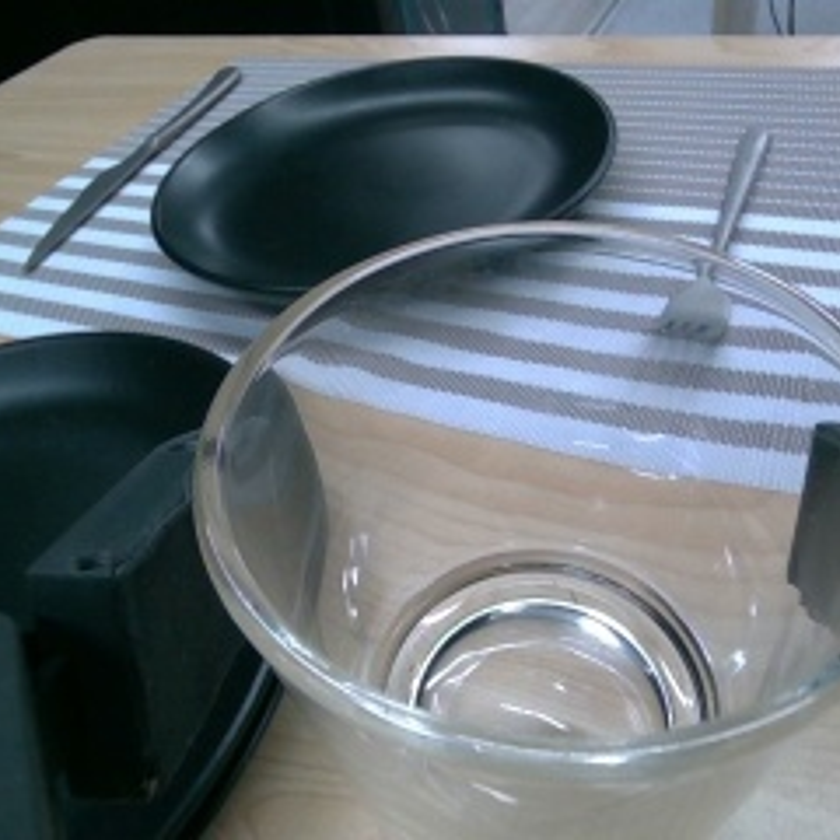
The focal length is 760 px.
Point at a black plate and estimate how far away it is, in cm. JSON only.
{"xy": [397, 152], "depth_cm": 38.6}
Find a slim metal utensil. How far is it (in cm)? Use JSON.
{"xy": [694, 316], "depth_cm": 10.1}
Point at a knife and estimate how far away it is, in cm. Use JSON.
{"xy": [113, 180], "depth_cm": 42.4}
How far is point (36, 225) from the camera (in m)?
0.41
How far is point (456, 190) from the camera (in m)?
0.35
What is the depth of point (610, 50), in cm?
46.4
